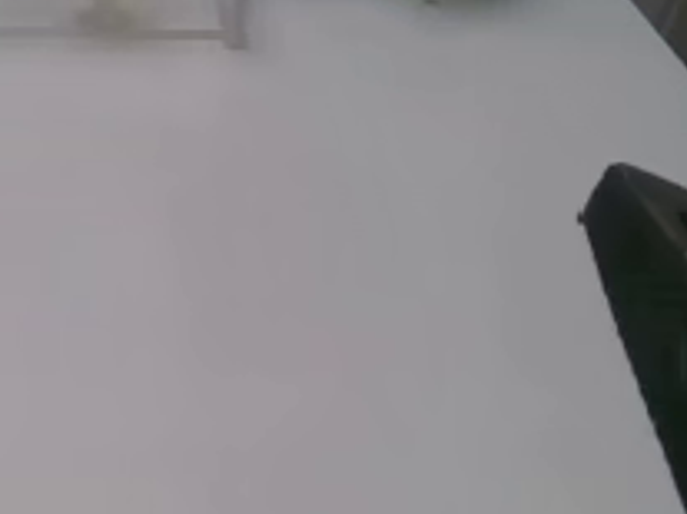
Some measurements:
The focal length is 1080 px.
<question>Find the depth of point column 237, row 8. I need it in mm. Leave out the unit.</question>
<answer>477</answer>
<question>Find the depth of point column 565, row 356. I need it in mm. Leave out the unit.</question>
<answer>366</answer>
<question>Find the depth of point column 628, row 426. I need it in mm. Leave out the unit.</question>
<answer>347</answer>
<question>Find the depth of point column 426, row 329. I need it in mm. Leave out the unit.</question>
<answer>364</answer>
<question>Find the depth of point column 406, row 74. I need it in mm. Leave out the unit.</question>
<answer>485</answer>
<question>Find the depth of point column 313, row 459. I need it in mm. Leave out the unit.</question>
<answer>316</answer>
